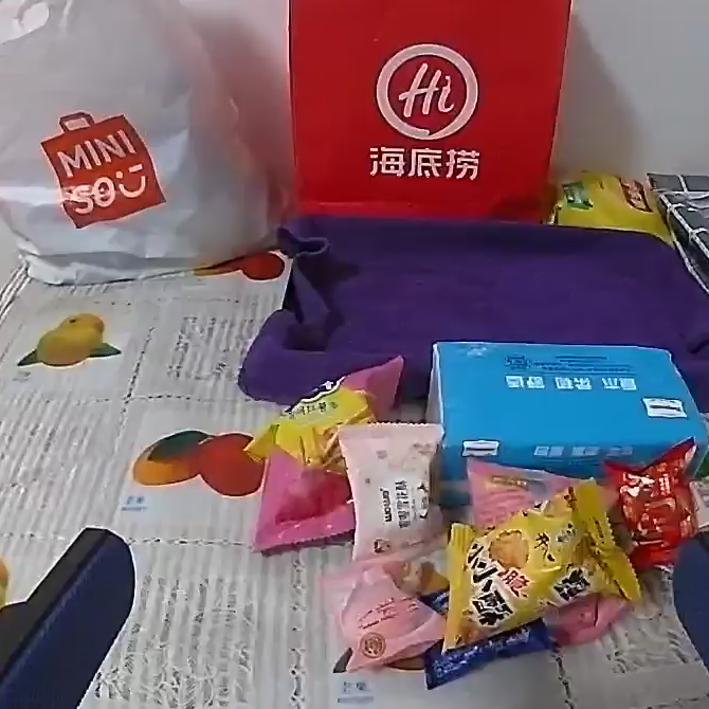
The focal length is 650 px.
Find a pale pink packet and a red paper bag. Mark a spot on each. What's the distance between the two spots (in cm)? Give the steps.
Pale pink packet: pixel (389, 457), depth ≈ 32.1 cm
Red paper bag: pixel (424, 61), depth ≈ 49.5 cm
Difference in the image plane ≈ 29.0 cm
Depth difference = 49.5 − 32.1 = 17.4 cm
Total distance = √(difference in the image plane² + depth difference²) = √(29.0² + 17.4²) = 33.8 cm
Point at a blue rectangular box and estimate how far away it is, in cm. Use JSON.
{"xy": [560, 410], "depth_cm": 34.8}
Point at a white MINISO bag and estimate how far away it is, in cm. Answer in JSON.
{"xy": [95, 109], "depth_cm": 43.7}
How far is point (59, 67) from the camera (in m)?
0.400
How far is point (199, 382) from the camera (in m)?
0.442
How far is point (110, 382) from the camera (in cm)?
43.4
